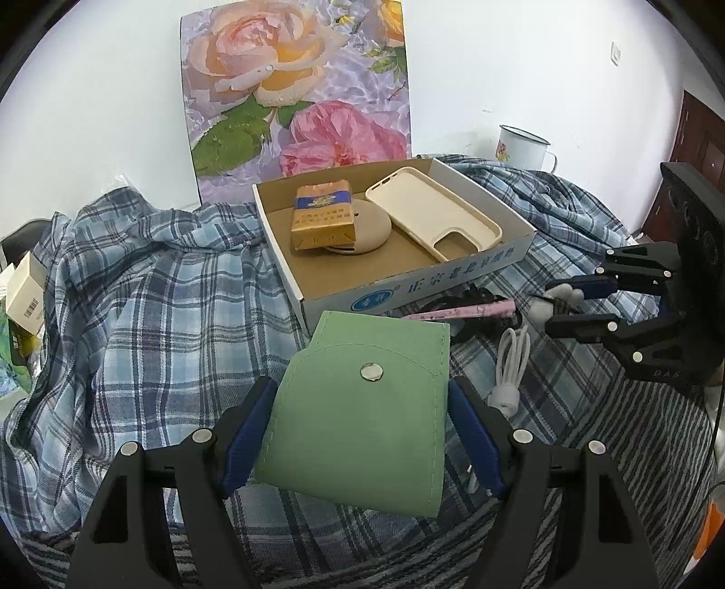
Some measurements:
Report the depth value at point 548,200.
0.394 m
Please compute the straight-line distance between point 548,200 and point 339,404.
0.503 m
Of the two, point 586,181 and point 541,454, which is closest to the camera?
point 541,454
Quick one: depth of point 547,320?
0.159 m
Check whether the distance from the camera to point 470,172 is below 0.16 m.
no
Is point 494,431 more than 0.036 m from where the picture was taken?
yes
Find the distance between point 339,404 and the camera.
0.105 m
